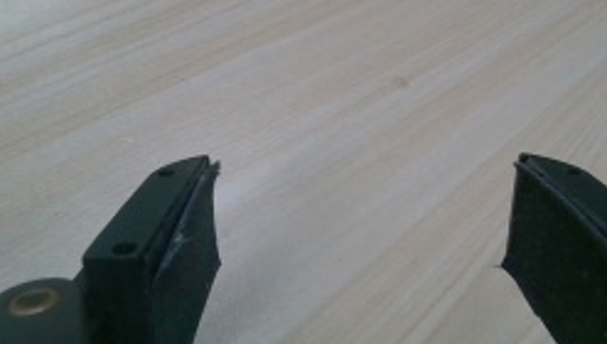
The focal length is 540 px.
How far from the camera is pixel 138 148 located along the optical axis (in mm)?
159

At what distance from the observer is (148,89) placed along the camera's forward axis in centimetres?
16.9

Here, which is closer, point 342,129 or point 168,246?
point 168,246

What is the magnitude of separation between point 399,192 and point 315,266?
4.1 cm

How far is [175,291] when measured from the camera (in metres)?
0.08

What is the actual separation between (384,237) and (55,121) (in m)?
0.10

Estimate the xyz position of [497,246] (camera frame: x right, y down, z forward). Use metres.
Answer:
(0.065, 0.025, 0.179)

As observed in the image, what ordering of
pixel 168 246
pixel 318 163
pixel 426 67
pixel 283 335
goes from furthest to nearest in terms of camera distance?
pixel 426 67, pixel 318 163, pixel 283 335, pixel 168 246

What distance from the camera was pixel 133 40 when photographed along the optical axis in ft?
0.58

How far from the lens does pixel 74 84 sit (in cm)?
16.3

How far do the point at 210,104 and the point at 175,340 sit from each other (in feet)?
0.35

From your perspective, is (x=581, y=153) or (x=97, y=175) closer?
(x=97, y=175)

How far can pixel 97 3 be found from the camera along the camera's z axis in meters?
0.18

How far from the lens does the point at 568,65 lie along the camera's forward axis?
0.24 meters

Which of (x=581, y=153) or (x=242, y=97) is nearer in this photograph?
(x=242, y=97)

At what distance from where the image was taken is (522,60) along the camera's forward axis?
23.4 centimetres

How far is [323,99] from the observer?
18.9cm

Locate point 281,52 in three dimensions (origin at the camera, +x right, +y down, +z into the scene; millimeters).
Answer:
(-8, -44, 194)

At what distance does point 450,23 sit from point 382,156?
8.6cm

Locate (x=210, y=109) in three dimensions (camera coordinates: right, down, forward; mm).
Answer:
(-30, -20, 173)

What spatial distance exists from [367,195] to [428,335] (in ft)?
0.15

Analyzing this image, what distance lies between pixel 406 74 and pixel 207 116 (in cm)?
8.2

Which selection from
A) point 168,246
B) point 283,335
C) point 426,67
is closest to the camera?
point 168,246
